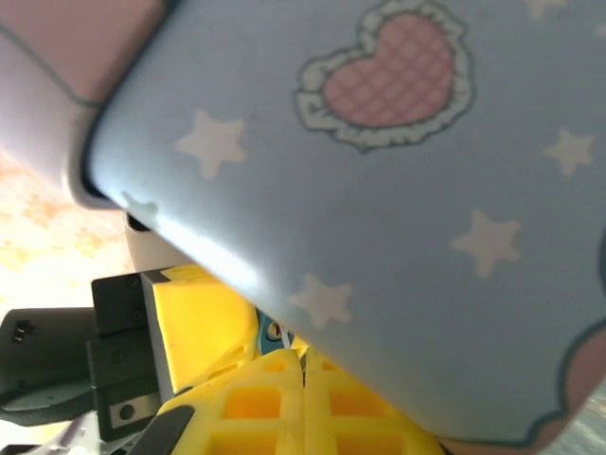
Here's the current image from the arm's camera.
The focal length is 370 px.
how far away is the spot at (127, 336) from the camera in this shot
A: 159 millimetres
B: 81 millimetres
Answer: A
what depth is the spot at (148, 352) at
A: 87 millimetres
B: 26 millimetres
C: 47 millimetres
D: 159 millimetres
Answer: D
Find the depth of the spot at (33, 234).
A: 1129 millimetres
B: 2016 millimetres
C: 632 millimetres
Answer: C
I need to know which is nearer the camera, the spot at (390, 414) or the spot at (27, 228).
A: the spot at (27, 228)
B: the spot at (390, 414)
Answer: B
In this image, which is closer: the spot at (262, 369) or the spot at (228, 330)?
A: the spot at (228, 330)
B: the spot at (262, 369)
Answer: B
